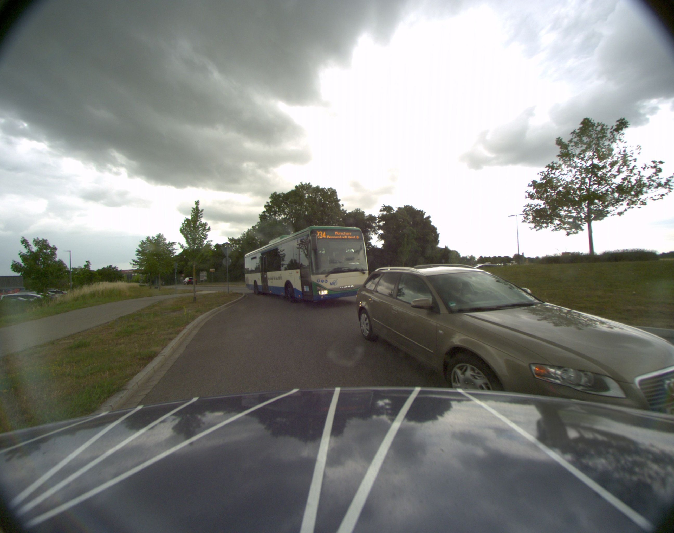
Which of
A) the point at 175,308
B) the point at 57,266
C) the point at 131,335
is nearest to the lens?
the point at 131,335

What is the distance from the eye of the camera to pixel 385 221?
4373cm

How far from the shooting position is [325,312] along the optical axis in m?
8.49

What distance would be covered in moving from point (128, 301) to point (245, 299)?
9.47 meters

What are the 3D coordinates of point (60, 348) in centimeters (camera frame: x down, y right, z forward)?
(184, -646, 550)

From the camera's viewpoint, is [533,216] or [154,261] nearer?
[533,216]

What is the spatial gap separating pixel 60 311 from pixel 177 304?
207 inches

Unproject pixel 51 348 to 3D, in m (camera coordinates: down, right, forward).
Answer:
(1.78, -6.43, 5.30)

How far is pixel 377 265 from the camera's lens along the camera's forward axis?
3914 centimetres

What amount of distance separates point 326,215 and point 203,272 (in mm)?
47712

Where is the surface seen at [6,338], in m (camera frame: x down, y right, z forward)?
(1.98, -9.50, 6.78)

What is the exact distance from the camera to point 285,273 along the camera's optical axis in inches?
414

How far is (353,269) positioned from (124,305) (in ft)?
44.8

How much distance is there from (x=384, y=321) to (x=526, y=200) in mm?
16929

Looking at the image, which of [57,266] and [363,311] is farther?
[57,266]

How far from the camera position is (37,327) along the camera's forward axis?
810 centimetres

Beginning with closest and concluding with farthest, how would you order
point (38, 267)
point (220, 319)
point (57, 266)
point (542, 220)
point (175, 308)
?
1. point (220, 319)
2. point (175, 308)
3. point (542, 220)
4. point (38, 267)
5. point (57, 266)

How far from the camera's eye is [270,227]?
119 ft

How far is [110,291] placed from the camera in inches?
719

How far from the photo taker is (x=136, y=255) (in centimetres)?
2882

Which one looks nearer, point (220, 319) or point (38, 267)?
point (220, 319)

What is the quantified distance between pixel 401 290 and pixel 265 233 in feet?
126

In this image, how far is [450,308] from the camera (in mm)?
3913
